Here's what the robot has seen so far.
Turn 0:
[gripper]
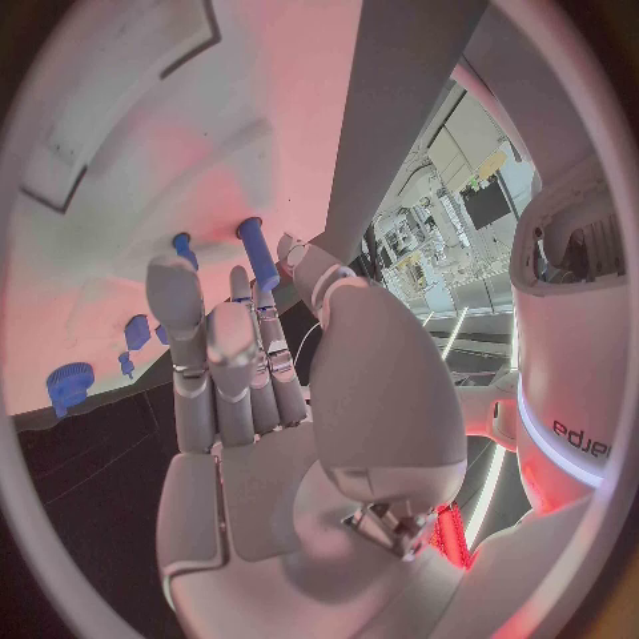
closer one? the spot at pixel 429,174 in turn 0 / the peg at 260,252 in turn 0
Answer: the peg at 260,252 in turn 0
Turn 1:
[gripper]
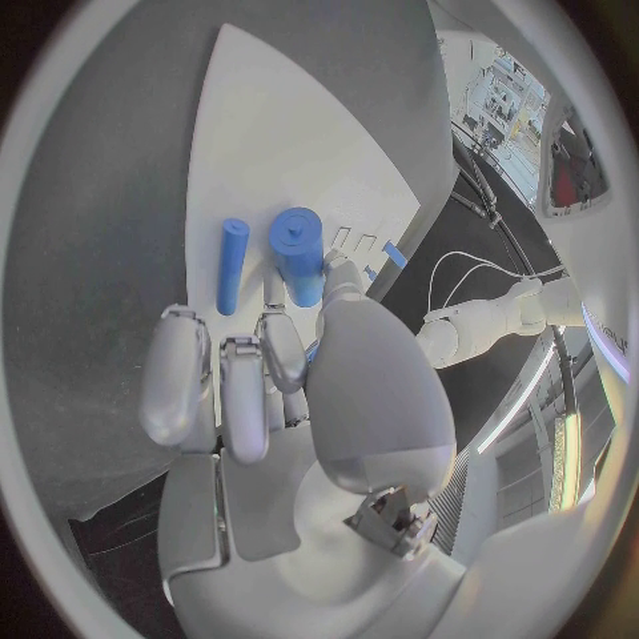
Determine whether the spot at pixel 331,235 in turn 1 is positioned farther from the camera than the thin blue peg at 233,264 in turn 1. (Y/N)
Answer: Y
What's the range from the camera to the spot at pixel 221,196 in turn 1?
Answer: around 73 mm
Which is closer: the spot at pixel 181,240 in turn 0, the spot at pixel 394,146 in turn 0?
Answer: the spot at pixel 181,240 in turn 0
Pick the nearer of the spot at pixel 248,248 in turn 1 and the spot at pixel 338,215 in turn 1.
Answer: the spot at pixel 248,248 in turn 1
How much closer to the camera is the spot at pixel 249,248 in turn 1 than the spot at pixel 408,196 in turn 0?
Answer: 2138 mm
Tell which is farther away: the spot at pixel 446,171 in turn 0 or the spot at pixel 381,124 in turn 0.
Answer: the spot at pixel 446,171 in turn 0
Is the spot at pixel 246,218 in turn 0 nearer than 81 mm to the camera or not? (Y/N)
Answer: N
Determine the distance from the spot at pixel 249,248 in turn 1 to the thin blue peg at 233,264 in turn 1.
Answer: around 23 mm
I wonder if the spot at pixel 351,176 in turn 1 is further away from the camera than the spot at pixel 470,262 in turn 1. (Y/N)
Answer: N
